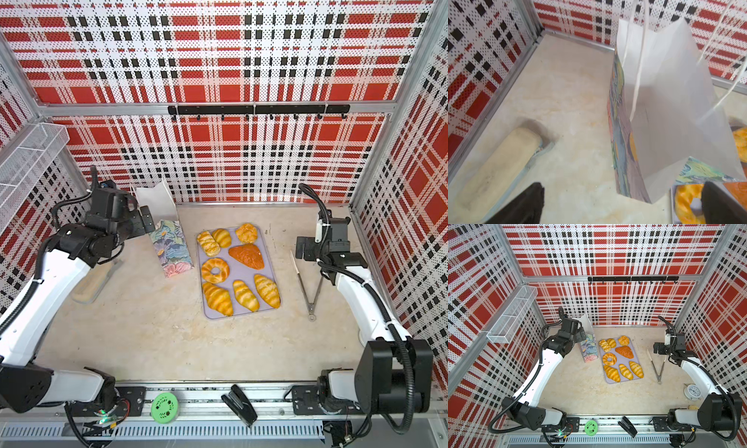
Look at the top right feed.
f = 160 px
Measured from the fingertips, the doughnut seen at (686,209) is 33.8 cm away.
